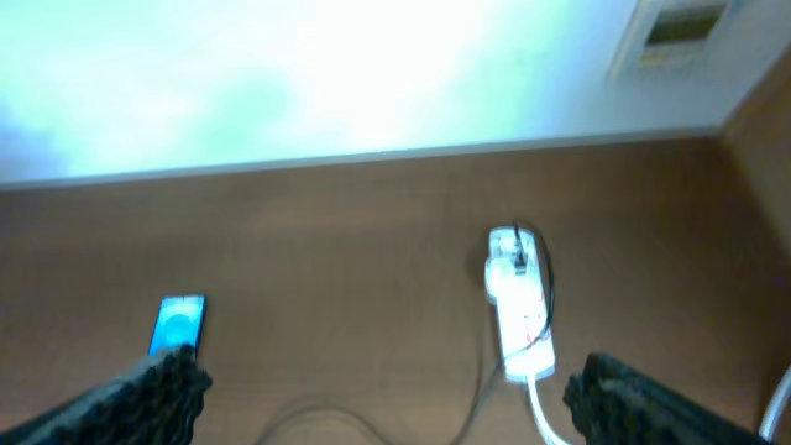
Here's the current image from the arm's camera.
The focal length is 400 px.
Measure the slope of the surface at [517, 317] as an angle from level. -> 5 degrees.
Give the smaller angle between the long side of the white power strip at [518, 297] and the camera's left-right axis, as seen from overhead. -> 88 degrees.
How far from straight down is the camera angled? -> 31 degrees.
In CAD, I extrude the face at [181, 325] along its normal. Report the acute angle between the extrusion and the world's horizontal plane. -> 89 degrees.
